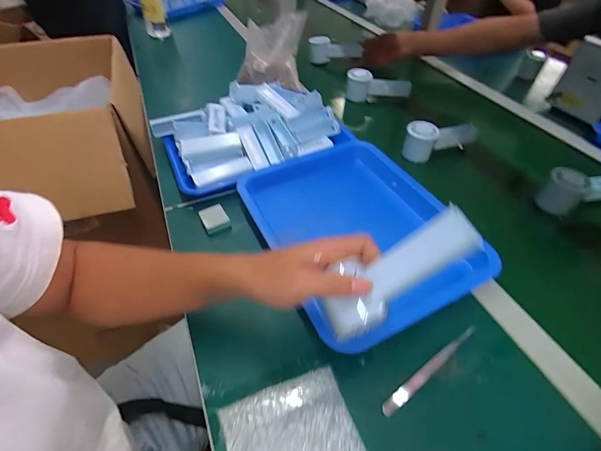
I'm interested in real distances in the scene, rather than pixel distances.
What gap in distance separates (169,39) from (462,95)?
38.96 inches

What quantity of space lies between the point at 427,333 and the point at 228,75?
1025 millimetres

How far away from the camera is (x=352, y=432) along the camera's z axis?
304 mm

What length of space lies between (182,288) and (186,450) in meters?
0.296

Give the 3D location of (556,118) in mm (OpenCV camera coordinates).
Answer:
(609, -255, 749)

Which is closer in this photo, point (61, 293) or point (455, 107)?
point (61, 293)

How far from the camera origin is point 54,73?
2.901 ft

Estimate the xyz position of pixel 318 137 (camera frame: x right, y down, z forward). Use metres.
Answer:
(0.034, -0.166, 0.594)

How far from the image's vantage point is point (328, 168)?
0.545 m

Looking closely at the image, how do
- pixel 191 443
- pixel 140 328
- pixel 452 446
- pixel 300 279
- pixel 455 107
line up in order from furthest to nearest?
pixel 455 107 → pixel 140 328 → pixel 191 443 → pixel 452 446 → pixel 300 279

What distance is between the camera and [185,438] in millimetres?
454

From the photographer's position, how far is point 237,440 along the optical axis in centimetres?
30.2

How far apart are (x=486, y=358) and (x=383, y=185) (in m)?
0.291

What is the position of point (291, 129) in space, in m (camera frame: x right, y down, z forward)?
(-0.017, -0.176, 0.577)

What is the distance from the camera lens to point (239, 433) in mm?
307

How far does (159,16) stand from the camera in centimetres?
106.4

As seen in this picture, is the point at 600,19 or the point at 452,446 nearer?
the point at 452,446

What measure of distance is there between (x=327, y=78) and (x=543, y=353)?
843 mm

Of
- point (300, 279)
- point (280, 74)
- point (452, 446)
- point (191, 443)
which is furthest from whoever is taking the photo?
point (280, 74)

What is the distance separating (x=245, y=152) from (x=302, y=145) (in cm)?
10.6

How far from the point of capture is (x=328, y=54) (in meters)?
0.920

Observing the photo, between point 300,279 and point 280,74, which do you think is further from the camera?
point 280,74

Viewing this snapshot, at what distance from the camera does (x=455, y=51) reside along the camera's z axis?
94.0 cm
